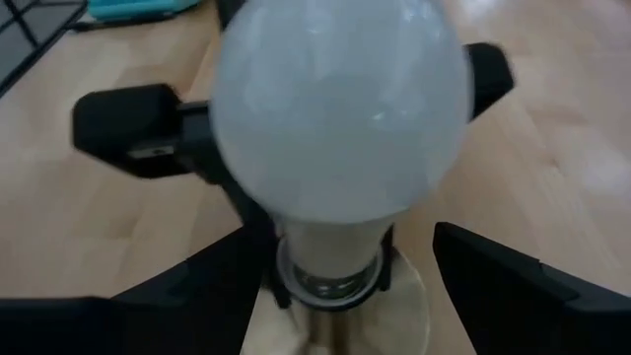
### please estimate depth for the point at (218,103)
Approx. 6.6 centimetres.

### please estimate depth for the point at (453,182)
Approx. 22.5 centimetres.

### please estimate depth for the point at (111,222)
Approx. 22.4 centimetres.

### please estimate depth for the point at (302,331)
Approx. 16.9 centimetres.

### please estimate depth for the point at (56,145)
Approx. 27.9 centimetres.

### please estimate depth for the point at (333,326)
Approx. 16.8 centimetres.

